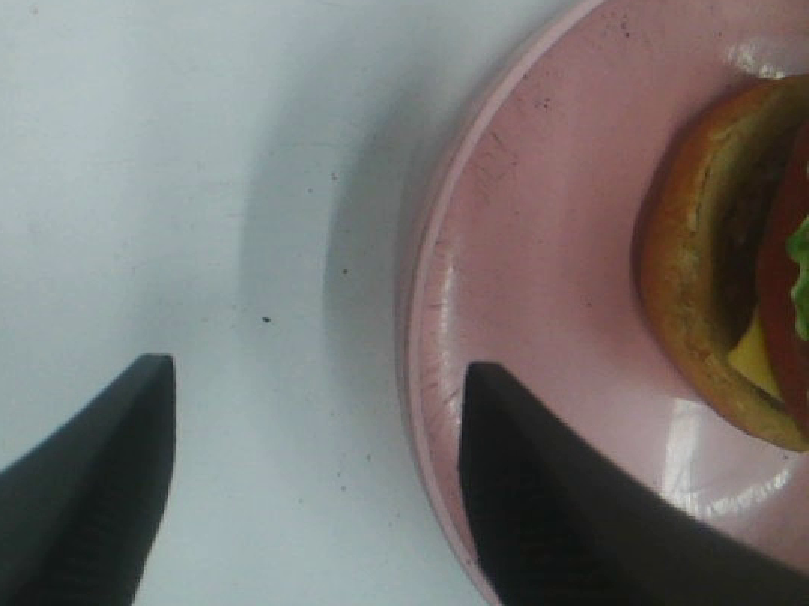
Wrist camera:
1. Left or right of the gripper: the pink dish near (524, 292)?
Going by the photo, right.
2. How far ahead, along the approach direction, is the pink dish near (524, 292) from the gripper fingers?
3.1 in along the approach axis.
